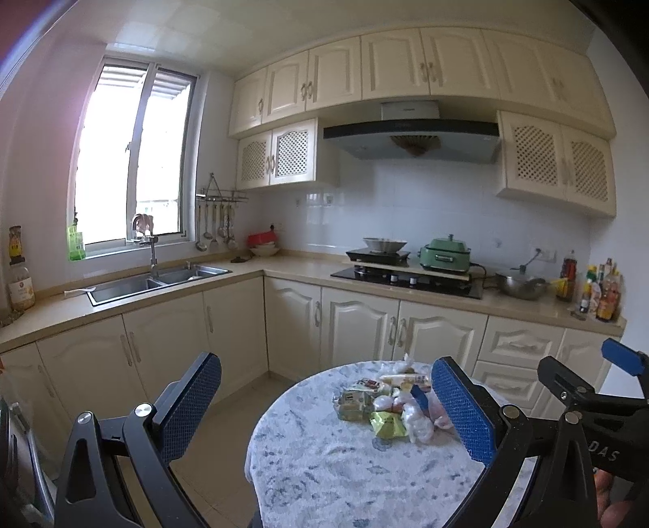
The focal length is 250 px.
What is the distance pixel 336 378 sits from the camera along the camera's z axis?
1.965 ft

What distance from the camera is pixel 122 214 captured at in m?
1.230

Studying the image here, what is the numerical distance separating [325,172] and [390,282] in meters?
0.878

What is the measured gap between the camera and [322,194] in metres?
1.837

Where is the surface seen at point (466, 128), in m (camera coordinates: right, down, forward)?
(0.631, -0.698, 0.846)

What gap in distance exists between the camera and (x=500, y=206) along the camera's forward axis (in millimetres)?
1223

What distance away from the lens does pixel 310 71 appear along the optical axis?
3.955ft

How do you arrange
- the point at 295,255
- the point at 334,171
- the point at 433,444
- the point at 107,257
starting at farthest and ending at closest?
the point at 295,255 → the point at 334,171 → the point at 107,257 → the point at 433,444

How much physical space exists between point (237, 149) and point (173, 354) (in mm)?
1621

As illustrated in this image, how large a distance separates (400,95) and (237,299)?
1398mm

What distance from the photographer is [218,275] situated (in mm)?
1271

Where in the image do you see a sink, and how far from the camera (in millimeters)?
[153,280], 1229 millimeters

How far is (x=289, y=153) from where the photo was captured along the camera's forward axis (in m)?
1.559

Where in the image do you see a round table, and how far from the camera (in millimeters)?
(324, 467), 339 millimeters

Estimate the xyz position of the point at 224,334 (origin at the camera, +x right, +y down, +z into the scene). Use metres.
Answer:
(-0.540, 0.270, 1.288)

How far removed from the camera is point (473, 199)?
4.293 ft

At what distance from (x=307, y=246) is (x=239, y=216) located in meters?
0.615

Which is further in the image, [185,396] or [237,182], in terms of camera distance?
[237,182]

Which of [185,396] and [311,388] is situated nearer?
[185,396]
